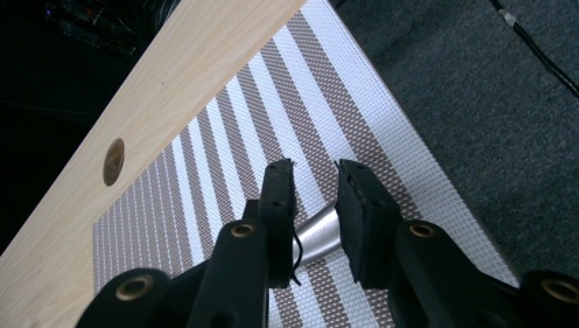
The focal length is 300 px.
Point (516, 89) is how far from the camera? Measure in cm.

63.9 cm

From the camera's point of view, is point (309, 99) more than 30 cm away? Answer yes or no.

No

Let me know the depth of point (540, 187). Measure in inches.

23.0 in

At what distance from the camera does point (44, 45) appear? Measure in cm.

131.9 cm

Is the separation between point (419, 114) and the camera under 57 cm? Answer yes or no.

No

